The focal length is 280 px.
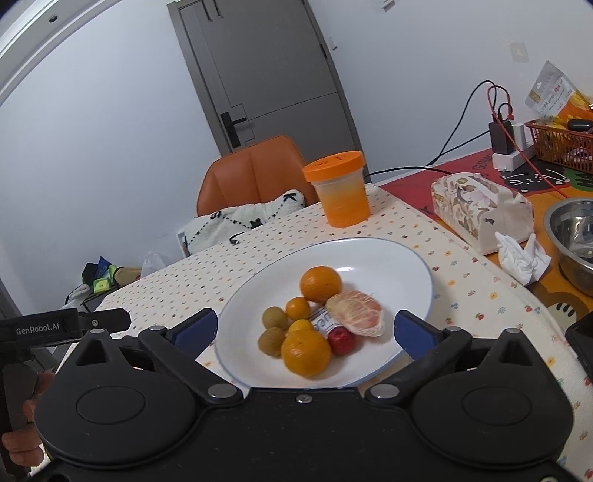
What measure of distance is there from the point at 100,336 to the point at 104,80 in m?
2.041

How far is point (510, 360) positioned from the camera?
0.222 feet

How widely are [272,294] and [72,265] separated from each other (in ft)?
7.191

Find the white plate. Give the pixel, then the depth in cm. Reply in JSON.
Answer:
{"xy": [389, 259], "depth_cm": 27.3}

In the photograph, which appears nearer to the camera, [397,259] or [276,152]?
[397,259]

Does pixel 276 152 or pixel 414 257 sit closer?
pixel 414 257

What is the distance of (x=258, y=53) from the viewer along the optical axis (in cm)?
140.8

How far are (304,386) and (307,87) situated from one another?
5.721 feet

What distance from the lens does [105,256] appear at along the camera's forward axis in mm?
1648

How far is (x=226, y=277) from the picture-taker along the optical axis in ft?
1.406

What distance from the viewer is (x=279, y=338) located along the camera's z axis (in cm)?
23.3

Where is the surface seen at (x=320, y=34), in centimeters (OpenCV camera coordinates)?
(10.2, -136.1, 141.4)

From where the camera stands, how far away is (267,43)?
1389 millimetres

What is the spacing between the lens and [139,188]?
5.124 ft

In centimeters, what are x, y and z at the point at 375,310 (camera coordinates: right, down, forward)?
(5.8, 5.3, 21.5)

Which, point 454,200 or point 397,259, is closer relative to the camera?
point 397,259

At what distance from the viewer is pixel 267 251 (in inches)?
18.28

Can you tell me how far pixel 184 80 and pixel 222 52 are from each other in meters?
0.297
